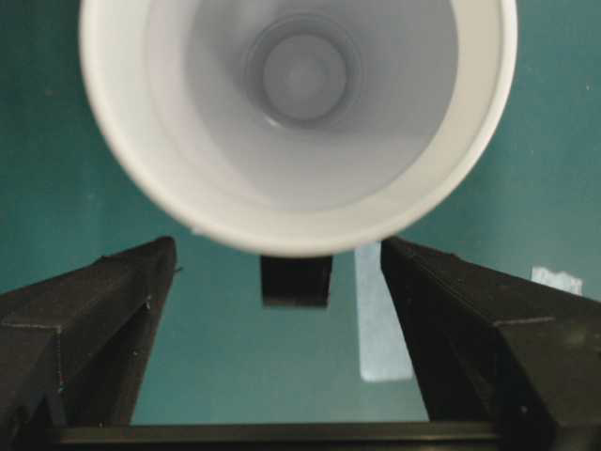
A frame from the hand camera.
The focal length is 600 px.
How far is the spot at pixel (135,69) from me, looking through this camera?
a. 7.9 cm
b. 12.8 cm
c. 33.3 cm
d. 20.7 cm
b. 12.8 cm
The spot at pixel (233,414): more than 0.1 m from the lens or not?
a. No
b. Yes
b. Yes
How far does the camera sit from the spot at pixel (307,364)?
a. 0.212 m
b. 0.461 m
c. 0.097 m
a. 0.212 m
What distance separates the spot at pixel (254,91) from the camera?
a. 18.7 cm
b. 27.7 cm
a. 18.7 cm
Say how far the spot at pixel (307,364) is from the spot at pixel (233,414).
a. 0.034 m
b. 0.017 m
a. 0.034 m
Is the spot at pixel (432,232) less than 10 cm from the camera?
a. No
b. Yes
a. No
